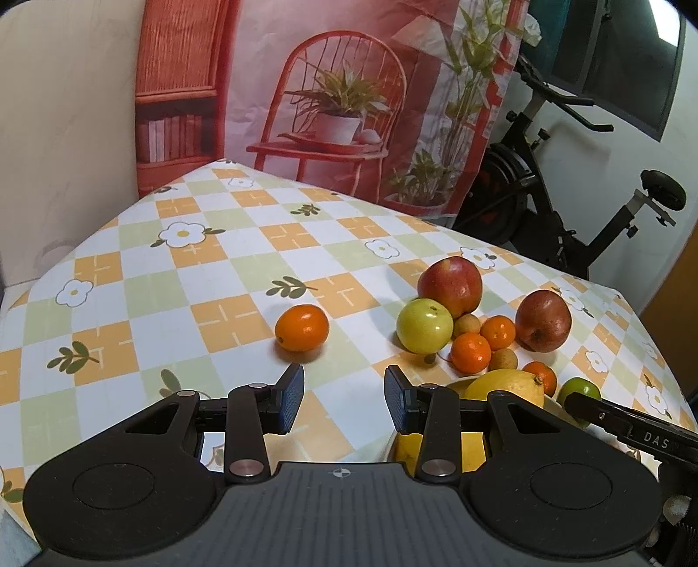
Input: What's the z-distance of the spot at (512,124) from the camera?
1) 678 millimeters
2) 1087 millimeters
Output: 2)
Input: I'd like the distance from the camera to the spot at (511,197).
1) 674 millimeters
2) 1173 millimeters
3) 2042 millimeters
Output: 2)
Input: Give me the depth of the spot at (526,312).
1) 205 millimeters
2) 289 millimeters
3) 145 millimeters
Output: 2)
Input: closer to camera: the spot at (496,242) or the spot at (260,317)?
1) the spot at (260,317)
2) the spot at (496,242)
Output: 1)
Input: Is the camera closer to the spot at (215,312) than to the spot at (281,124)?
1) No
2) Yes
Output: 2)
Input: Next, the distance between the spot at (260,317) and the spot at (526,312).
1) 252 millimeters
2) 976 millimeters
3) 496 millimeters
Output: 1)
